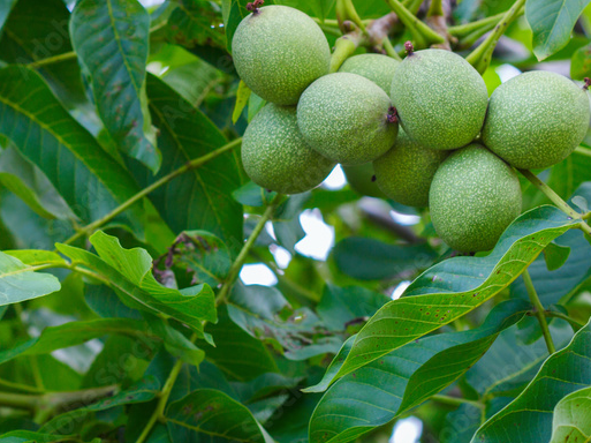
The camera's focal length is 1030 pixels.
How far is the cluster of green walnuts at 401,124 to the leaf stem at 156,186? Answer in inches. Just the number. Answer: 6
between the cluster of green walnuts at 401,124 and the leaf stem at 156,186 which is further from camera Answer: leaf stem
Longest side of the cluster of green walnuts at 401,124 — how long? Answer in inches. Just the number. Answer: 6
